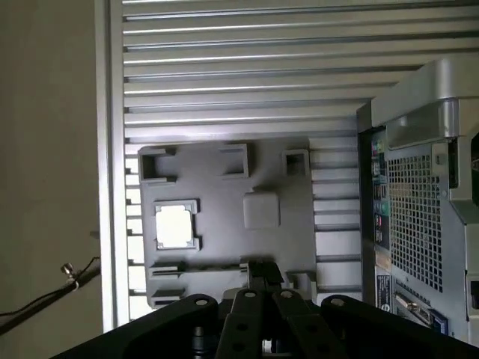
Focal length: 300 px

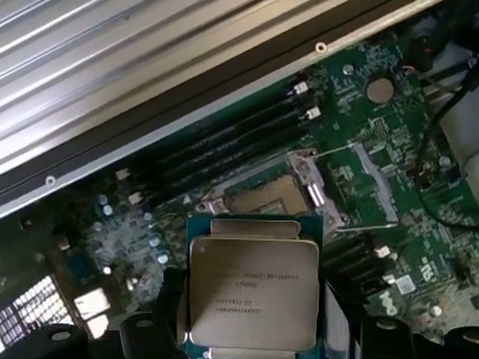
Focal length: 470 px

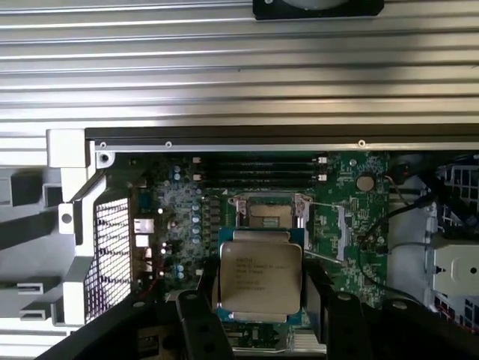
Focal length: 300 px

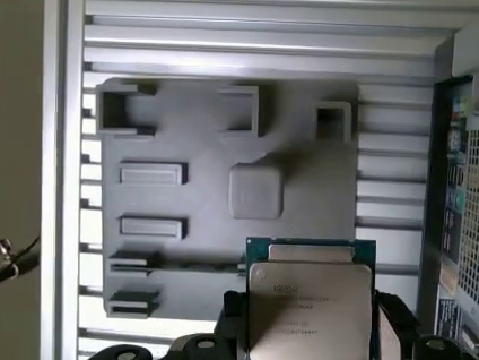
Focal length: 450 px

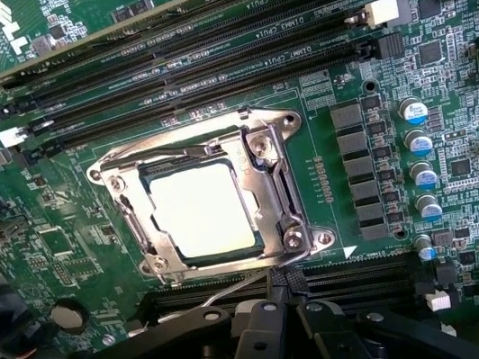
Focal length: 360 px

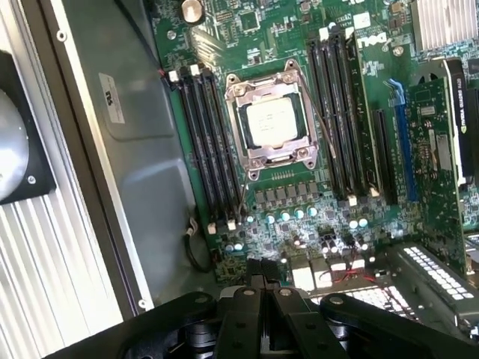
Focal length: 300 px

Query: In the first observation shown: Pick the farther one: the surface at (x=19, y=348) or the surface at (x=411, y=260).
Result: The surface at (x=19, y=348) is further away.
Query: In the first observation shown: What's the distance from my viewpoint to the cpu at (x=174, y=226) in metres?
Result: It's about 0.355 m away.
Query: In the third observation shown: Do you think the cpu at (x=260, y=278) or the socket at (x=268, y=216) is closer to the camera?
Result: The cpu is closer to the camera.
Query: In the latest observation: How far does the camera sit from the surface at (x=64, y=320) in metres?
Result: The camera is 0.377 m from the surface at (x=64, y=320).
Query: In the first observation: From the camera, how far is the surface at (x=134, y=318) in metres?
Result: About 0.379 m.
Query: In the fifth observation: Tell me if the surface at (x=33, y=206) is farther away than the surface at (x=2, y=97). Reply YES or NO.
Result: YES.
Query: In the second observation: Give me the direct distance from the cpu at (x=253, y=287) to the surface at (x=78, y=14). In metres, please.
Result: Around 0.322 m, point to point.
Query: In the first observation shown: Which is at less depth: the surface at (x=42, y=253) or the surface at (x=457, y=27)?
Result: It's the surface at (x=457, y=27).
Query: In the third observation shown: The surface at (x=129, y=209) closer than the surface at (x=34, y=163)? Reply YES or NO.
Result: YES.
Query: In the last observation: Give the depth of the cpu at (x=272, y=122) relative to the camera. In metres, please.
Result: The depth is 0.274 m.
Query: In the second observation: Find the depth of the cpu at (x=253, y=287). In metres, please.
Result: The cpu at (x=253, y=287) sits about 0.143 m away.
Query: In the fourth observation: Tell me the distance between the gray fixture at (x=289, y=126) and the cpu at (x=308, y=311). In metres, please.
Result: That's roughly 0.239 m.
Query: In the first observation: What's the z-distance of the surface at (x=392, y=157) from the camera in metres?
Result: Roughly 0.298 m.
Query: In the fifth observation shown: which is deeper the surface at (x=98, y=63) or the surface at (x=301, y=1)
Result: It's the surface at (x=98, y=63).
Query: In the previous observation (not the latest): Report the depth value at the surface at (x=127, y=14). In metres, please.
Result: 0.135 m, roughly.
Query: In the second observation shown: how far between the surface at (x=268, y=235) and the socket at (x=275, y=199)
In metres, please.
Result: Straight line: 0.218 m.
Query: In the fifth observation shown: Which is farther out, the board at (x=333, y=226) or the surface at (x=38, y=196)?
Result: It's the surface at (x=38, y=196).
